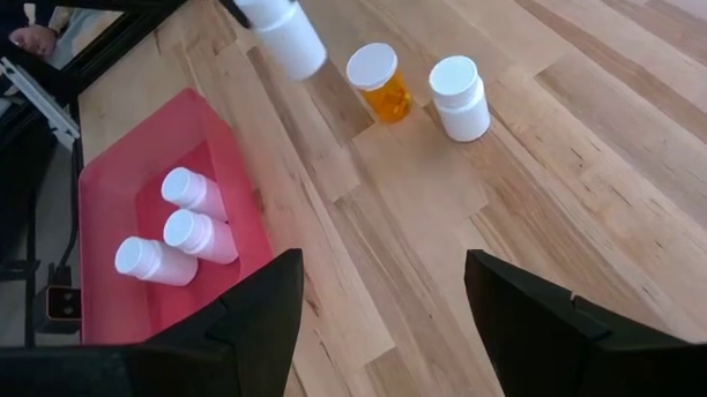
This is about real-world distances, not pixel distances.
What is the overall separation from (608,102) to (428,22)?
0.644 feet

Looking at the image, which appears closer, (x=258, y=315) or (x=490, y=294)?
(x=258, y=315)

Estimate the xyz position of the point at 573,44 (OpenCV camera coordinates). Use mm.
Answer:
(192, -134, 323)

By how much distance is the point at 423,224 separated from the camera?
323mm

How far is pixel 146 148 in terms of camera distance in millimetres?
460

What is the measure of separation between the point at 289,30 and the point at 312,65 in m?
0.033

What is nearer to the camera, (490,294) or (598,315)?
(598,315)

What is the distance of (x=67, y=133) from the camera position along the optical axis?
628 mm

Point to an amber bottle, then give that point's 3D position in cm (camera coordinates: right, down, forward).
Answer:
(379, 80), at (2.2, -9.9, 31.4)

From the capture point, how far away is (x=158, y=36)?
0.629 metres

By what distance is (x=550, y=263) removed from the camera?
0.272 m

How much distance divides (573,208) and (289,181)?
264mm

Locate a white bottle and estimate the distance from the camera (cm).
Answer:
[459,97], 27.8 cm

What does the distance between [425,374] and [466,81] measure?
8.67 inches

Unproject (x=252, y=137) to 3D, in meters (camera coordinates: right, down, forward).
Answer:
(-0.120, -0.072, 0.447)

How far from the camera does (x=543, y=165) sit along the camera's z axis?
0.299 m

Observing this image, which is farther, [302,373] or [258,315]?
[302,373]

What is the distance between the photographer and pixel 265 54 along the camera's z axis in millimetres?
493

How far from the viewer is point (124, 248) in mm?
361
